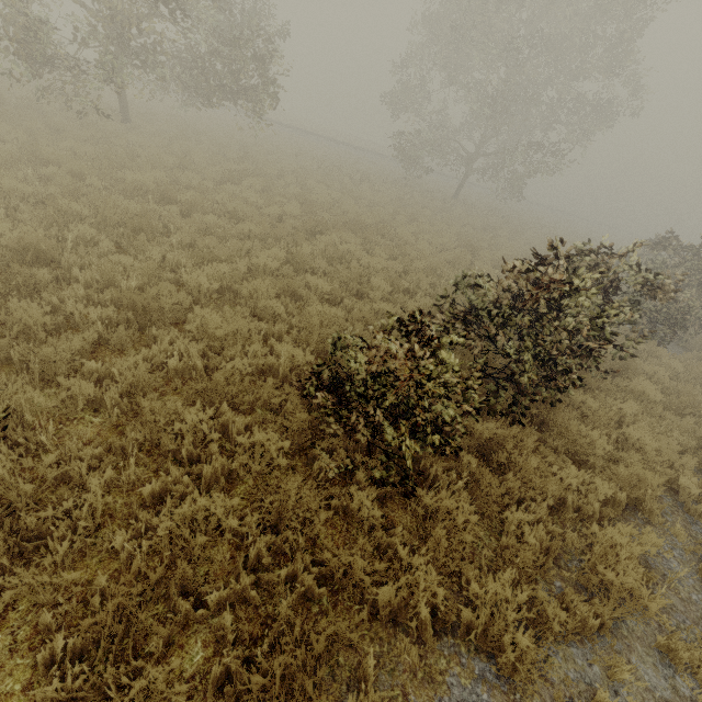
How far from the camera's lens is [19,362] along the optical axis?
4285 millimetres

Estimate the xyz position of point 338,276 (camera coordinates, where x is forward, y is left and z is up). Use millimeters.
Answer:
(9023, 324, 1903)

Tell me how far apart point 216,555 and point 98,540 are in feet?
3.52

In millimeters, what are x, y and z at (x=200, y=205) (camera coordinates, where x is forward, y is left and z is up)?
(9891, 4250, 4095)

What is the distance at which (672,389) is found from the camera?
956 cm

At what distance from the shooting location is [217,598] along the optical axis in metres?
2.96

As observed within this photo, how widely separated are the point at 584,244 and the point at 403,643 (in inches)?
324

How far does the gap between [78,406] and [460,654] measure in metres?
4.74

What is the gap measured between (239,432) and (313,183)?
15169 mm

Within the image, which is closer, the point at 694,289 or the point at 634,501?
the point at 634,501

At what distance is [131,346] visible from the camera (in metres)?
5.04

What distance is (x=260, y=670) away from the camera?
2559 millimetres

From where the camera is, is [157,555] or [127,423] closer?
[157,555]

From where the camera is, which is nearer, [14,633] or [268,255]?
[14,633]

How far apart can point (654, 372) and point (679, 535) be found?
23.8 ft

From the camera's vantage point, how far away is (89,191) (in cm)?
867

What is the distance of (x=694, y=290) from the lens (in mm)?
13664

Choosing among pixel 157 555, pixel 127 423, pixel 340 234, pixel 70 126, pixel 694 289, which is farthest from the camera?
pixel 694 289

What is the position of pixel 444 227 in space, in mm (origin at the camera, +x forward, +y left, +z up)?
(17719, -4734, 6229)

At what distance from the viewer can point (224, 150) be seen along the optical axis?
59.0ft

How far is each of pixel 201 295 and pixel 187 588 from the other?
4.79 meters

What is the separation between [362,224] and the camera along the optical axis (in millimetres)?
13438

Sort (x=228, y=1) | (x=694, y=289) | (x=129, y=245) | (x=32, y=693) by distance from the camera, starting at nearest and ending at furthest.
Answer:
1. (x=32, y=693)
2. (x=129, y=245)
3. (x=694, y=289)
4. (x=228, y=1)
